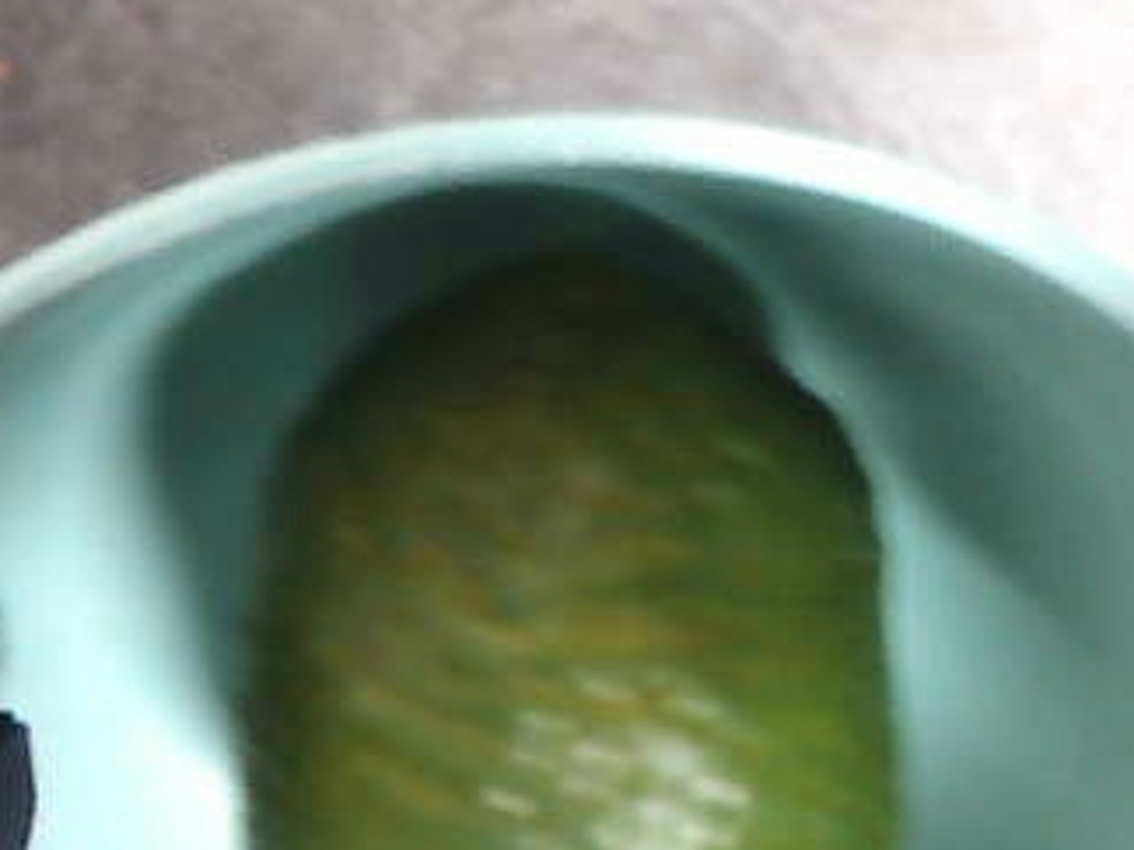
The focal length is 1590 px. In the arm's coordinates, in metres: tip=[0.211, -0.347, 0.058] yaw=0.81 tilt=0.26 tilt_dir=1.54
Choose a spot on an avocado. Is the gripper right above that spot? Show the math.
Avocado: pixel (575, 711)
Going straight down, the gripper lands at: (630, 747)
Offset right in the image: about -0.006 m
Offset up in the image: about 0.008 m
Image right, in the arm's axes = (cos(yaw), sin(yaw)) = (cos(0.81), sin(0.81)) = (0.689, 0.724)
Image up, in the arm's axes = (-sin(yaw), cos(yaw)) = (-0.724, 0.689)
Move = offset right * image right + offset up * image up = -0.006 * (0.689, 0.724) + 0.008 * (-0.724, 0.689) = (-0.010, 0.001) m
Target = tip + move = (0.211, -0.347) + (-0.010, 0.001) = (0.201, -0.346) m
Distance to move = sqrt((-0.010)^2 + 0.001^2) = 0.010 m
Lined up (within 0.02 m)? 0.010 < 0.02, so yes
